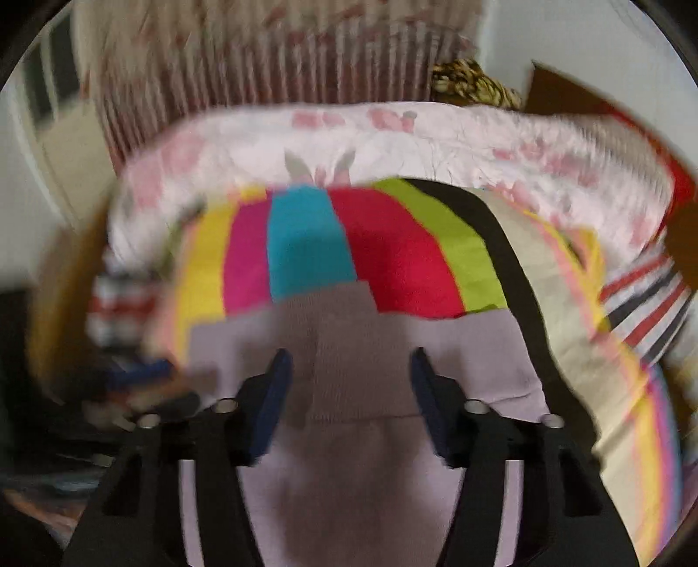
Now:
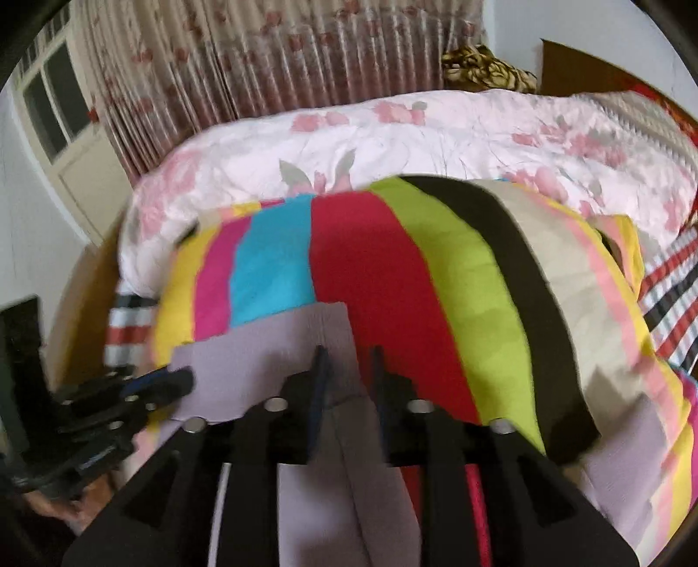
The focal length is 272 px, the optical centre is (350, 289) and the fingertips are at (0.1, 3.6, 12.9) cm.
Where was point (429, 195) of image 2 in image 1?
[431, 196]
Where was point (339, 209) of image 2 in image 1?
[354, 203]
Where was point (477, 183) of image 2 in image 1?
[466, 190]
